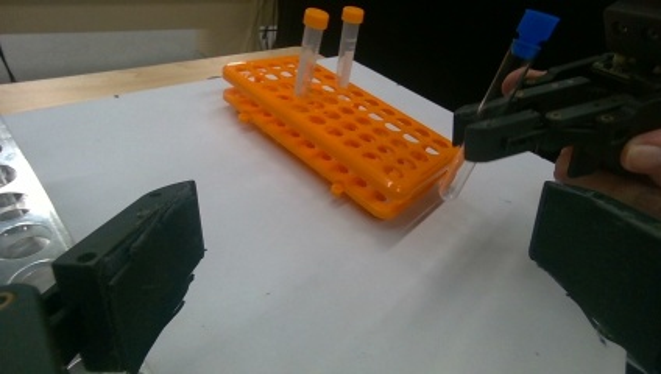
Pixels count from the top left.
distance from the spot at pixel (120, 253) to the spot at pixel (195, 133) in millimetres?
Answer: 305
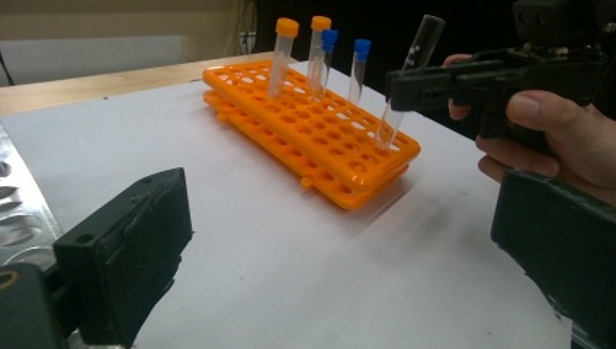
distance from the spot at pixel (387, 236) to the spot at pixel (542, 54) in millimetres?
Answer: 184
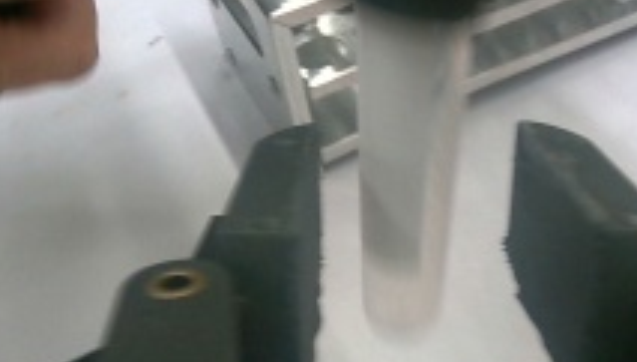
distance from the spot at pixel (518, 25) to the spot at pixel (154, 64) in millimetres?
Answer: 170
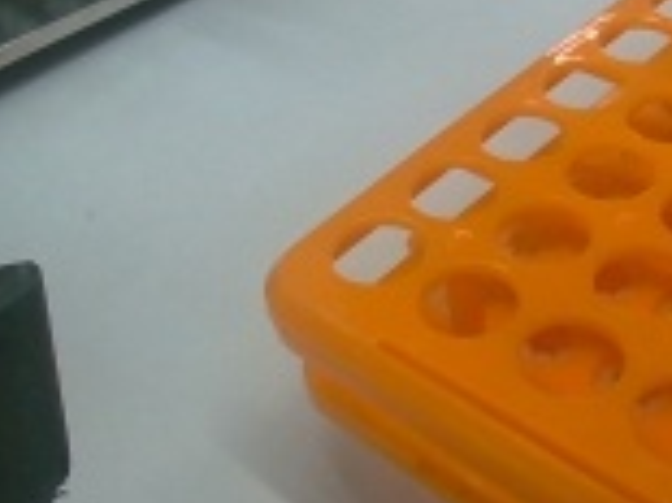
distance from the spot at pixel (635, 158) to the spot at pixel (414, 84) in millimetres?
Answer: 135
